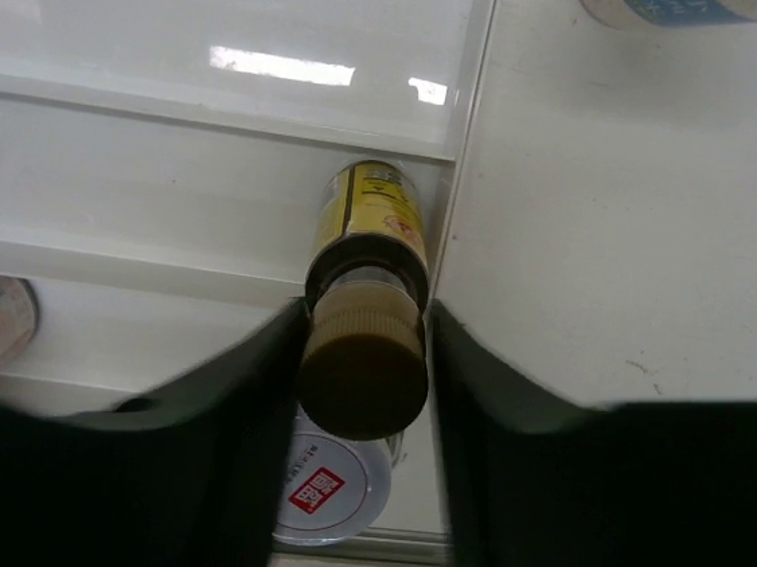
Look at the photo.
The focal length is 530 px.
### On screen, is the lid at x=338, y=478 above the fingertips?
No

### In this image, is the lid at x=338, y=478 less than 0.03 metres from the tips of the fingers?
No

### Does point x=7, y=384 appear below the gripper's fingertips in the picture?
Yes

